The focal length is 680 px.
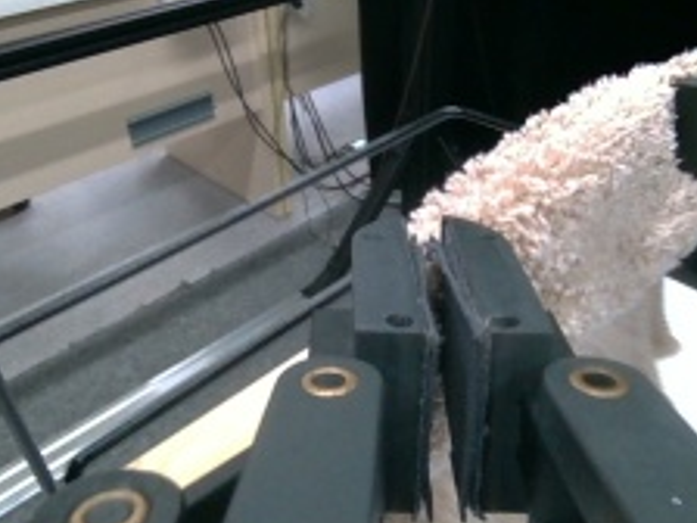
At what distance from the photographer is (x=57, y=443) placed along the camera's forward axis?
1.24 metres

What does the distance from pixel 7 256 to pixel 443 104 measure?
1.15 metres

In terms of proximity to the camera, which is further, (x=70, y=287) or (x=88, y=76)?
(x=70, y=287)

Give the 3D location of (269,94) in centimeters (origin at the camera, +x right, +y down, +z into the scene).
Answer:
(-19.2, -40.5, 163.0)

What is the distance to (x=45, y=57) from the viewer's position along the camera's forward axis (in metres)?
0.90

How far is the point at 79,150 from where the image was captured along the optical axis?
136.3 centimetres

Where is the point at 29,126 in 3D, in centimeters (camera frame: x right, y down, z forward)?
(-60.4, -25.7, 127.2)

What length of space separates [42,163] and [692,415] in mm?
1233

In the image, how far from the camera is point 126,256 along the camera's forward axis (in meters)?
1.70

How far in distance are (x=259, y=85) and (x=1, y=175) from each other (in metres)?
0.61

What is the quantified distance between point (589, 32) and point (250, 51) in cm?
74.2

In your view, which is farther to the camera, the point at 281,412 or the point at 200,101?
the point at 200,101

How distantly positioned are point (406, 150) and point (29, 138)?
2.576ft

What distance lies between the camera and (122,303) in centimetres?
155.5

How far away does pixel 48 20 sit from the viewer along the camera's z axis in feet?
3.88

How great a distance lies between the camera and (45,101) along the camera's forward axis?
1.27 meters

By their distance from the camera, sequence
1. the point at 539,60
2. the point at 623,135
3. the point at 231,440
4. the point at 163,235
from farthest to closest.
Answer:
the point at 163,235 > the point at 539,60 > the point at 231,440 > the point at 623,135

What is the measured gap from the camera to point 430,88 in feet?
4.80

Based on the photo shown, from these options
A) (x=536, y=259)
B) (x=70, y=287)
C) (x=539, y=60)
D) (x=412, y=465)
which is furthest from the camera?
(x=70, y=287)

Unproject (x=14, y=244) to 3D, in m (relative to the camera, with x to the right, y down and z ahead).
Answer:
(-0.874, -0.046, 1.769)

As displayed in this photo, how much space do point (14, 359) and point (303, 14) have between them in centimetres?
100.4

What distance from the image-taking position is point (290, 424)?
2.52 inches
